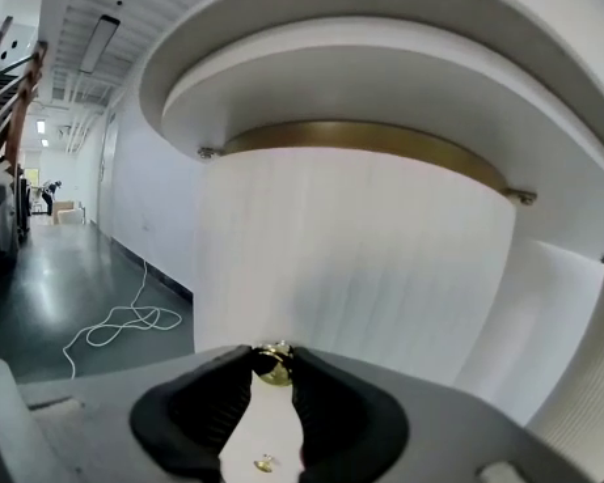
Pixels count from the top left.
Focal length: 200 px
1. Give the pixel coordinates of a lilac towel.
Not visible.
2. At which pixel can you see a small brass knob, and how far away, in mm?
273,367, 96 mm
